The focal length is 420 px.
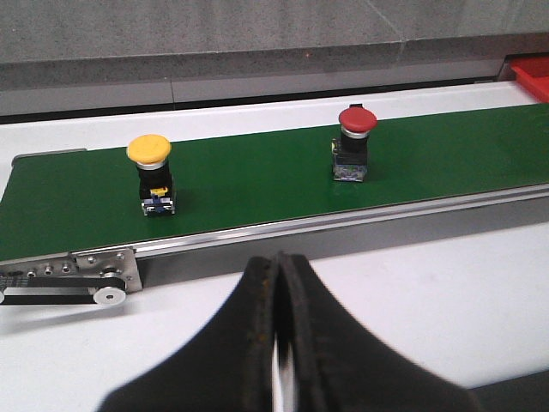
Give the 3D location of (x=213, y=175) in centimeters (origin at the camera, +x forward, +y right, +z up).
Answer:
(46.1, -6.8, 1.3)

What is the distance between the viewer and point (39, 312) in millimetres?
408

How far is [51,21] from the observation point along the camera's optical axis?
0.673 meters

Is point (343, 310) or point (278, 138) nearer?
point (343, 310)

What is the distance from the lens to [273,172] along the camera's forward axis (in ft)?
1.534

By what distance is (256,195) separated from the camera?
0.441m

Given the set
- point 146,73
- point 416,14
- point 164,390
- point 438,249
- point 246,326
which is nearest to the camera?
point 164,390

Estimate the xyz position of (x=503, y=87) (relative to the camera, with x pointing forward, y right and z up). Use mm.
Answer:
(762, 409, 179)

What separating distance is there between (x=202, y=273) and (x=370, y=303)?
177 millimetres

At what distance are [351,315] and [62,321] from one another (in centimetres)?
39.8

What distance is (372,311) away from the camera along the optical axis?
0.423 metres

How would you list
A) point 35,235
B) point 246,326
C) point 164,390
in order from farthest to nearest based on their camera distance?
point 35,235 > point 246,326 > point 164,390

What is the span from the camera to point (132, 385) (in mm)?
59

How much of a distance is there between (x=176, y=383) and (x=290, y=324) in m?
0.036

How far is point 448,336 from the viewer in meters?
0.404

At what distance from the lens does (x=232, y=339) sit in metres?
0.075

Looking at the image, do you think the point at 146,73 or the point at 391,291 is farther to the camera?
the point at 146,73

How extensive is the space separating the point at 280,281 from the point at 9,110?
2.173 ft

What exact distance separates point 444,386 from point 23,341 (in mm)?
428

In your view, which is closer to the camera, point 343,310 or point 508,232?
point 343,310

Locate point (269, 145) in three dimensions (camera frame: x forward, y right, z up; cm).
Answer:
(50.3, -0.6, 5.0)

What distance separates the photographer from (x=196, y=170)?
0.467 metres

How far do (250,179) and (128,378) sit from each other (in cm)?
22.0
